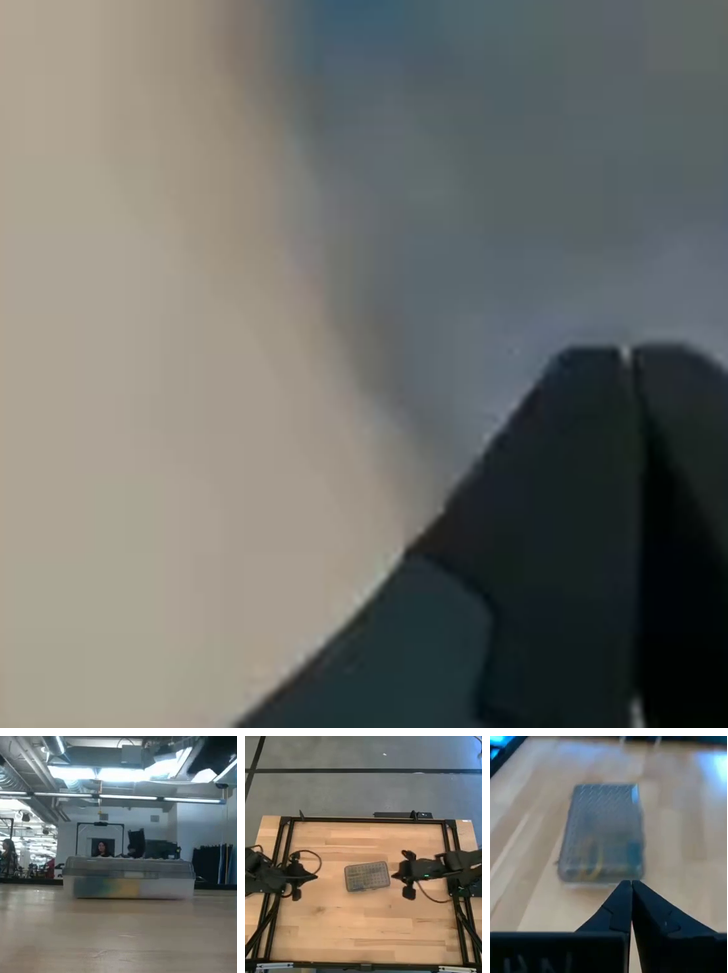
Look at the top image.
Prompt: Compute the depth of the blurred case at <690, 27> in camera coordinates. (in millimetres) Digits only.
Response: 328

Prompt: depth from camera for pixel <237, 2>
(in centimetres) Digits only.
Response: 33.7

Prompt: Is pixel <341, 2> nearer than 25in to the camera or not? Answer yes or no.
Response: Yes.

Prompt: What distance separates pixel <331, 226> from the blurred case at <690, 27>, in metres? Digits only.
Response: 0.087

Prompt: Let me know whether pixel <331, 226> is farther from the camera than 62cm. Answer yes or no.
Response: No.

